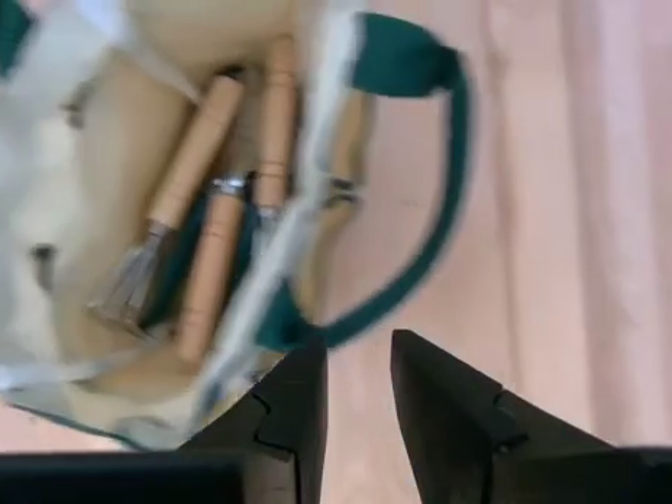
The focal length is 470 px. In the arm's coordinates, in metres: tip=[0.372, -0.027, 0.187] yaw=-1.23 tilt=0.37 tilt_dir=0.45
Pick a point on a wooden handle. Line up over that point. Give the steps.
Wooden handle: pixel (189, 167)
Where the gripper would land: (344, 315)
Error right in the image ≈ -0.086 m
Error up in the image ≈ 0.078 m
Image right, in the arm's axes = (cos(yaw), sin(yaw)) = (cos(-1.23), sin(-1.23)) = (0.334, -0.942)
Image up, in the arm's axes = (-sin(yaw), cos(yaw)) = (0.942, 0.334)
Move = error right * image right + error up * image up = -0.086 * (0.334, -0.942) + 0.078 * (0.942, 0.334) = (0.045, 0.107) m
Target = tip + move = (0.372, -0.027) + (0.045, 0.107) = (0.417, 0.080) m
Distance to move = sqrt(0.045^2 + 0.107^2) = 0.116 m
Lined up before the move (within 0.02 m)? 0.116 >= 0.02, so no
